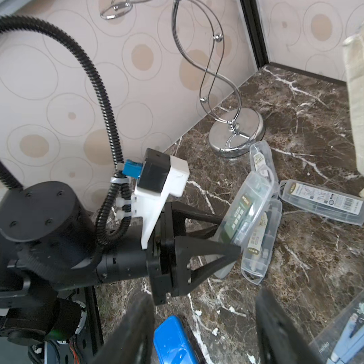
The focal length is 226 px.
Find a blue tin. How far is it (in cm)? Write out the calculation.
Position in the image: (178, 351)
Opposite edges: (158, 360), (191, 344)
Apparent size = sqrt((191 - 158)**2 + (360 - 344)**2) = 37 px
True size ~ 5.5 cm
Distance from the camera = focal length * true size / apparent size = 226 * 5.5 / 37 = 33.6 cm
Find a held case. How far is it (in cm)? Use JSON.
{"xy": [248, 208], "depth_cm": 25.5}
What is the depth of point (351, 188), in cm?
38.4
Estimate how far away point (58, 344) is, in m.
0.428
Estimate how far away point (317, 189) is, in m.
0.388
